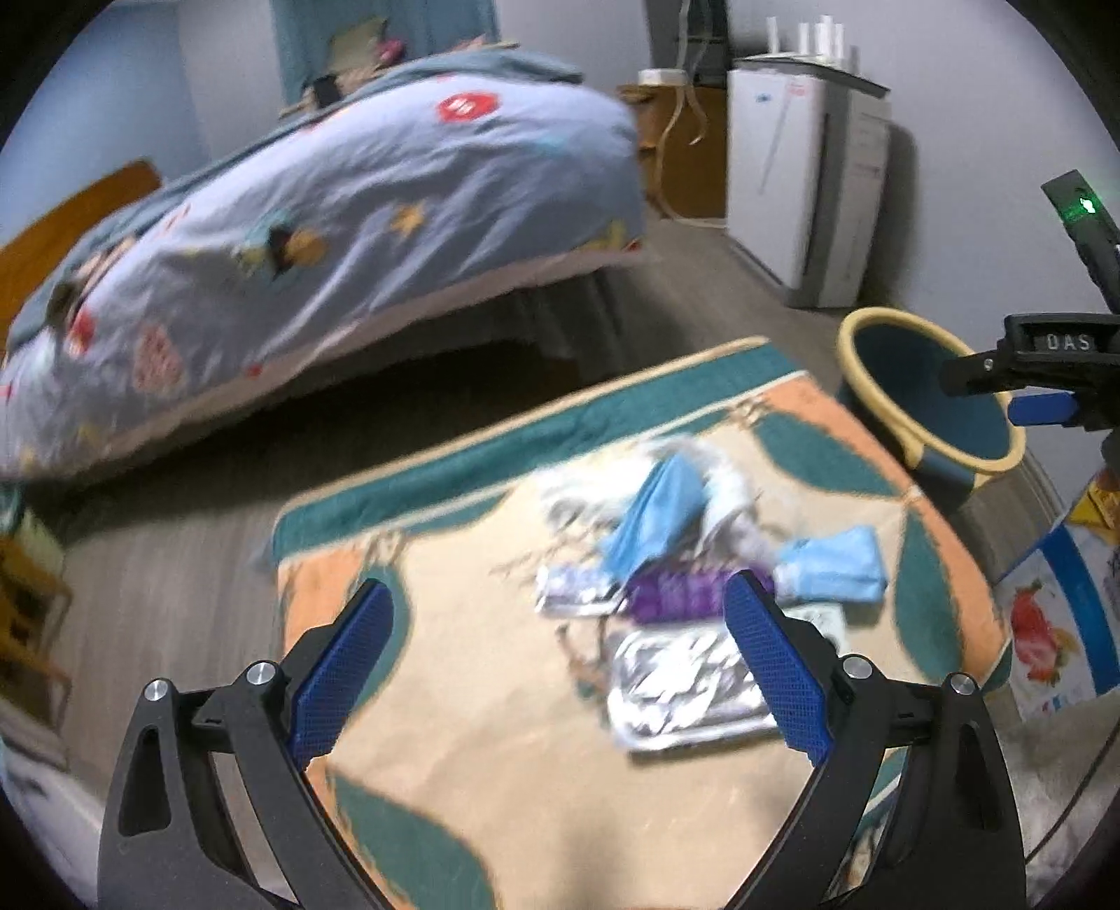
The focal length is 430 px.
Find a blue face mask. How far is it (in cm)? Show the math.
Pixel: (666, 503)
Edges: (610, 573), (695, 468)
Size in the image = sqrt((695 - 610)**2 + (573 - 468)**2) = 135 px
Real size ~ 8.6 cm
Distance = focal length * real size / size in the image = 430 * 8.6 / 135 = 27.4 cm
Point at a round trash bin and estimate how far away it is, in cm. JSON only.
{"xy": [911, 428], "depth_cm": 27.9}
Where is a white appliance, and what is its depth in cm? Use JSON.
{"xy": [810, 131], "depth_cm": 55.1}
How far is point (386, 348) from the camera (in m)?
0.573
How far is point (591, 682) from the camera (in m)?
0.232
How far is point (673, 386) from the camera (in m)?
0.378
